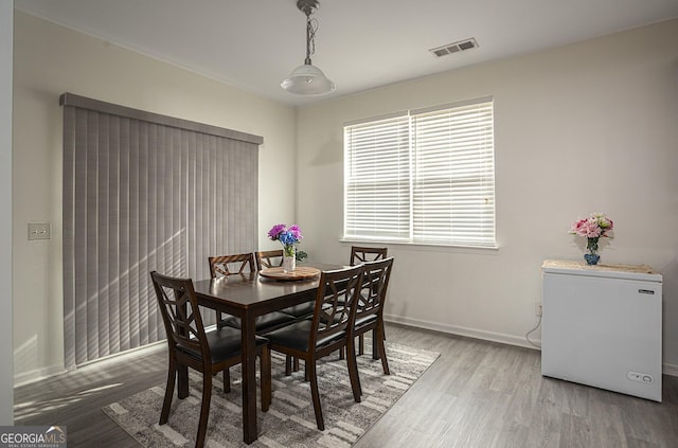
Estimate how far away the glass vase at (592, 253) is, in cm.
276.0
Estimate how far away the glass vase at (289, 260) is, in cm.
275.2
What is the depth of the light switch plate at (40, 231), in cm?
265.2
